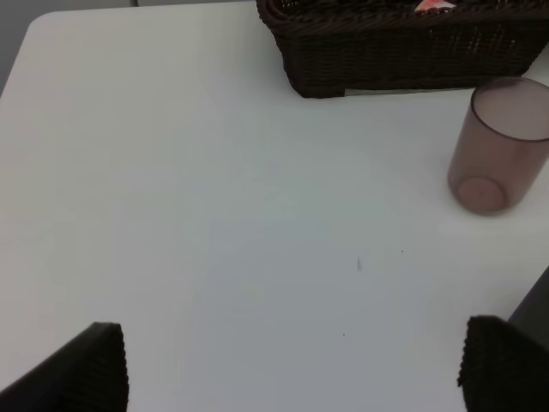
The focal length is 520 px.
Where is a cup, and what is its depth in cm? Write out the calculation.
Location: (502, 144)
Opposite edges: (481, 215), (525, 78)
Size in the image = √((525 − 481)² + (215 − 78)²) = 144 px
Real size ≈ 11.8 cm
Depth = focal length × real size ÷ size in the image = 520 × 11.8 ÷ 144 = 42.6 cm
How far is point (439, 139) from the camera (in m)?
0.522
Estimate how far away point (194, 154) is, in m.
0.520
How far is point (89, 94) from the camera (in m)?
0.580
